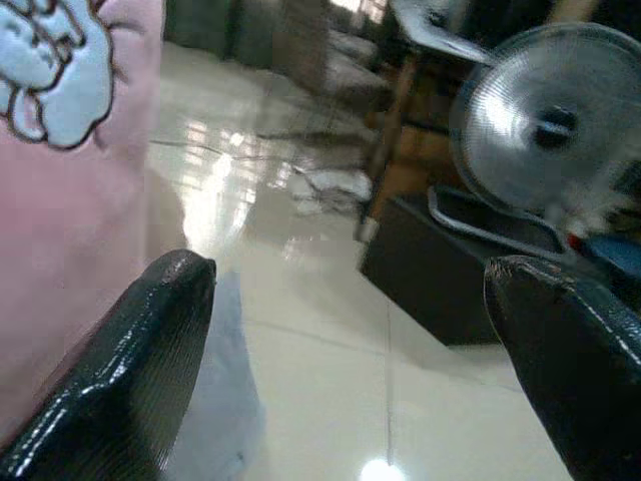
How far into the scene is the pillow near <60, 150>, counting from the camera? Reply in plain English.
Along the camera's viewing axis, the pillow near <60, 150> is 19.4 cm out.

Let me know the depth of the spot at pixel <477, 188>. Reply in plain English.
Measured from the camera, the spot at pixel <477, 188> is 102.0 cm away.

Can you tell how far the spot at pixel <124, 45> is from the camera? Reply in plain English.
From the lens, the spot at pixel <124, 45> is about 20.0 cm away.

I'd like the distance from the camera to the spot at pixel <68, 63>. Reply in plain English.
From the lens, the spot at pixel <68, 63> is about 18.4 cm away.

Answer this for the image: the spot at pixel <380, 401> closer to the camera than the spot at pixel <408, 311>? (yes/no)
yes

Find the distance between the spot at pixel <623, 22> and the camera. Reply in plain English.
Looking through the camera, the spot at pixel <623, 22> is about 96.8 cm away.

Please report the distance between the lens and the spot at pixel <590, 72>. Reply in plain English.
The z-distance from the camera to the spot at pixel <590, 72> is 89.4 cm.

